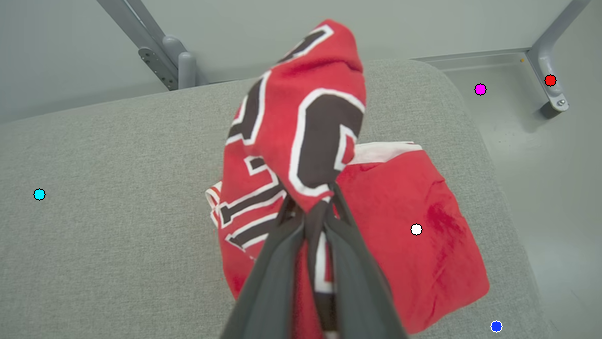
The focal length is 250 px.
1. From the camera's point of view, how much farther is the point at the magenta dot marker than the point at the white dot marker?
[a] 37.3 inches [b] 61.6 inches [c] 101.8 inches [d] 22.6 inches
[d] 22.6 inches
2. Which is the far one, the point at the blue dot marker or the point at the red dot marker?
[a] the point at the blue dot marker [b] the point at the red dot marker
[b] the point at the red dot marker
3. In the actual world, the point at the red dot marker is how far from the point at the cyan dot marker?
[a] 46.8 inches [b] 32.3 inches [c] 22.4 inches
[a] 46.8 inches
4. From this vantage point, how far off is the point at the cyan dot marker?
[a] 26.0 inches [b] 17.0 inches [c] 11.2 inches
[c] 11.2 inches
